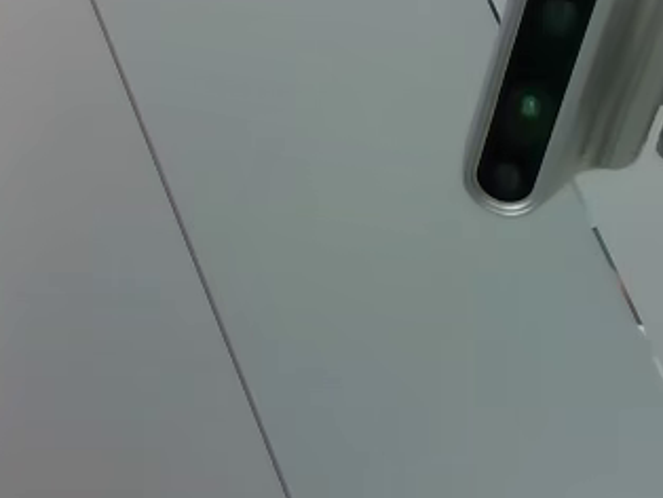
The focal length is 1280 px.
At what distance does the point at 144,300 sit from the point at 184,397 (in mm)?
48

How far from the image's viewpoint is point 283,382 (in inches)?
24.98

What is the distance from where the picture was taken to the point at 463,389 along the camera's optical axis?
29.17 inches

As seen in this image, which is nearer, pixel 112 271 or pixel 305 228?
pixel 112 271

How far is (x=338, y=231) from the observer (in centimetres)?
71.1

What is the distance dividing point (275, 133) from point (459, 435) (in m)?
0.197

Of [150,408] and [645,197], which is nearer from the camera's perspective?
[150,408]

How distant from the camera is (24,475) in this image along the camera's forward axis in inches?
20.05

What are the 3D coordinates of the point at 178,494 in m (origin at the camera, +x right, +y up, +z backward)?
(-0.067, -0.108, -0.561)

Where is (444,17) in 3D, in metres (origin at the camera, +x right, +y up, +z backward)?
(0.077, 0.157, -0.878)

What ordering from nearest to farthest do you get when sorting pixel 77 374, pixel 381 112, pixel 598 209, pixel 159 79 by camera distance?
pixel 77 374, pixel 159 79, pixel 381 112, pixel 598 209

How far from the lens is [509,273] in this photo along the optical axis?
0.821m

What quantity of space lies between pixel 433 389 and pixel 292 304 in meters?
0.110

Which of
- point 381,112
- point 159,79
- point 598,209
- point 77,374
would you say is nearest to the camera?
point 77,374

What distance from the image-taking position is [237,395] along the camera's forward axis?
609 millimetres

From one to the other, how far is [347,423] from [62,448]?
0.581ft

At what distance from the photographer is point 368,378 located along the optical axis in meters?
0.683

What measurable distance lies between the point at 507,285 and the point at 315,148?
6.70 inches

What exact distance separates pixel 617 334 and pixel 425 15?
0.834ft

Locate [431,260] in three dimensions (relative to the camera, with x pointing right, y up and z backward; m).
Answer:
(0.059, -0.007, -0.764)

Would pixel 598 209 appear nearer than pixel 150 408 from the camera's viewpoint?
No

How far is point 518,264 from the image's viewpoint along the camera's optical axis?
0.833 meters

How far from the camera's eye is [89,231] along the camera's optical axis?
58.1 cm
